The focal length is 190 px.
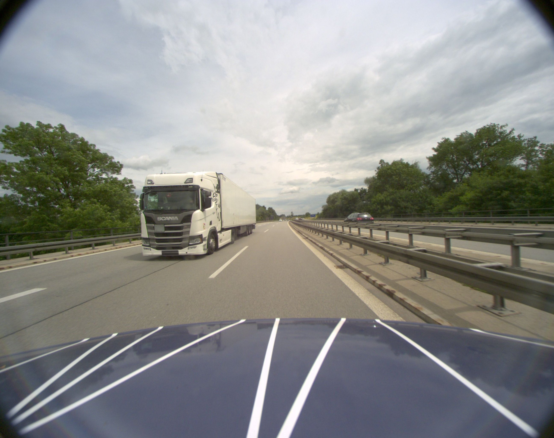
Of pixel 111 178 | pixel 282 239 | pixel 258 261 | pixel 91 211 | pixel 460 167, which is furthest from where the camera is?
pixel 460 167

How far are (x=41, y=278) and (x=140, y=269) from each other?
256 cm

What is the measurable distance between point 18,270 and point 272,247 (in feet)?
32.6

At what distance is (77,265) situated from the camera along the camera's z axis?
7637 millimetres

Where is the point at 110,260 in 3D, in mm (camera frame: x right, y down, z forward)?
(-7406, 1722, 8610)

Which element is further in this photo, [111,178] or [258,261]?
[111,178]

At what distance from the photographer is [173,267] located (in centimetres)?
713

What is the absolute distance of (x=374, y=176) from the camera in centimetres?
6208

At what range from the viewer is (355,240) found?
906 centimetres

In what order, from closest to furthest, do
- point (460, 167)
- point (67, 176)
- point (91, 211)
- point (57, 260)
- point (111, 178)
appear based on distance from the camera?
point (57, 260) → point (91, 211) → point (67, 176) → point (111, 178) → point (460, 167)

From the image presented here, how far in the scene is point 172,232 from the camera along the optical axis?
768 centimetres

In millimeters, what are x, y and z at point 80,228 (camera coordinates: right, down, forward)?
(-21396, 751, 21082)

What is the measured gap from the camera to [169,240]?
759 cm

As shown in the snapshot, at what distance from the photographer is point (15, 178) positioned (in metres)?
20.2

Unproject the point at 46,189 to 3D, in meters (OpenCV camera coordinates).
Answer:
(-25.96, -3.53, 21.77)

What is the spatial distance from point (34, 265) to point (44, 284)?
3654 millimetres

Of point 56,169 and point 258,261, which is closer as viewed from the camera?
point 258,261

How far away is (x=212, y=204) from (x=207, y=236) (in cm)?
167

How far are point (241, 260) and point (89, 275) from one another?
15.8ft

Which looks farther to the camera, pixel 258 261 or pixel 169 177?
pixel 169 177

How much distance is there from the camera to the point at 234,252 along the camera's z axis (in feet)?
32.3

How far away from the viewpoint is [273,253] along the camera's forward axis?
9.30 m

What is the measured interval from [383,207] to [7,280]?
6028 centimetres
